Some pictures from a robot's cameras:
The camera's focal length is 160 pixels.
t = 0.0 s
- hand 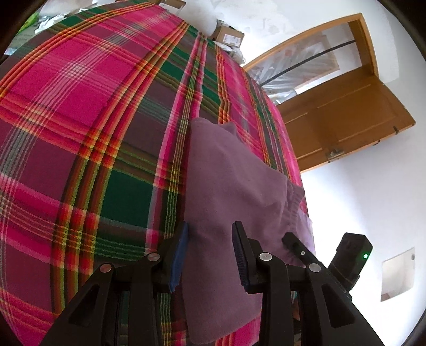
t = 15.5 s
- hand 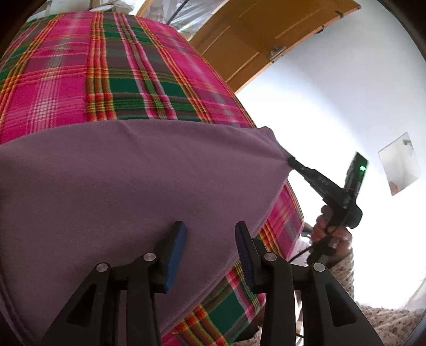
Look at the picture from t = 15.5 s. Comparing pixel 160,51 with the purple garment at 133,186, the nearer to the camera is the purple garment at 133,186.
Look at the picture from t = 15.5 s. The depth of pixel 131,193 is 11.1 centimetres.
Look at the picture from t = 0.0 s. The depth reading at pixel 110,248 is 9.2 centimetres.
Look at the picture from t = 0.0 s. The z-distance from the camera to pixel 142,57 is 16.5 centimetres.
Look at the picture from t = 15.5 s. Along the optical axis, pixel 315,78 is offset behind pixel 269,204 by 73.3 centimetres.
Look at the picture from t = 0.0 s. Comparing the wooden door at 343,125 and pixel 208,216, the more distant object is the wooden door at 343,125.
